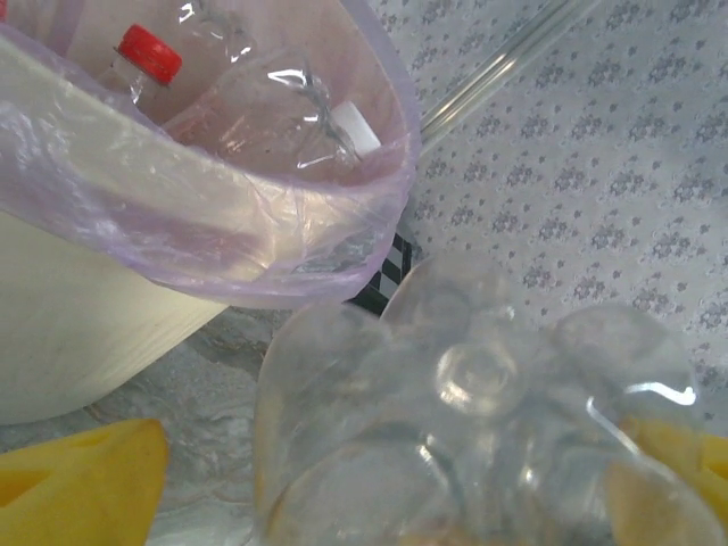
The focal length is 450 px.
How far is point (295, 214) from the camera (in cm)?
15.3
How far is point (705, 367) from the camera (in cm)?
62.3
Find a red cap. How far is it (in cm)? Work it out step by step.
Pixel: (140, 46)
Endpoints: (140, 68), (160, 39)
Size in the image = √((160 − 140)² + (68 − 39)²) = 35 px
Actual size ≈ 1.9 cm
Distance = focal length × actual size / size in the image = 450 × 1.9 / 35 = 24.4 cm
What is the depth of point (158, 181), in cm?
11.9
